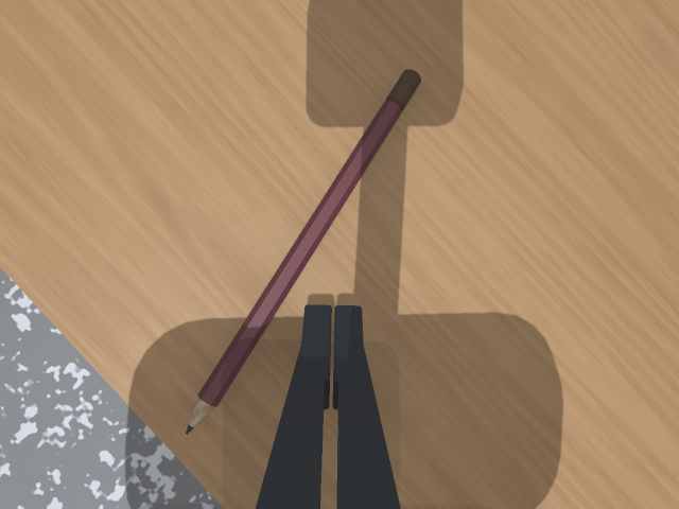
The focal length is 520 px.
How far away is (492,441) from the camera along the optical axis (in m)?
0.180

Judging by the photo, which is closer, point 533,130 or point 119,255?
point 119,255

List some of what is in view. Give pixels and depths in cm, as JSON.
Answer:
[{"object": "pencil", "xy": [303, 248], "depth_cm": 17.2}]

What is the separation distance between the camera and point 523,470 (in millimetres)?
180

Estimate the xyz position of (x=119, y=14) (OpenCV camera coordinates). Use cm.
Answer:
(-7.6, -8.3, 18.0)

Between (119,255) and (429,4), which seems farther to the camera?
(429,4)

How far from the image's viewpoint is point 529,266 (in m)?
0.188

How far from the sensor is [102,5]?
0.590ft

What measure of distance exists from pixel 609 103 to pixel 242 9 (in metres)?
0.141

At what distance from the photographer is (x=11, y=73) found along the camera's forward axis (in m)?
0.174

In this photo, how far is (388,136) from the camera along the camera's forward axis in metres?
0.187

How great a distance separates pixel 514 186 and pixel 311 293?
83 millimetres

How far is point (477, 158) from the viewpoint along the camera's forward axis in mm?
189

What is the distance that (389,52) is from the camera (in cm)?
19.0

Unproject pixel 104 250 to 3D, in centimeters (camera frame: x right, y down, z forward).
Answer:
(-7.7, -0.1, 17.2)

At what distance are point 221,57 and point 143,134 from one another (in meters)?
0.038

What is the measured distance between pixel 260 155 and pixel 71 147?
6.2 cm
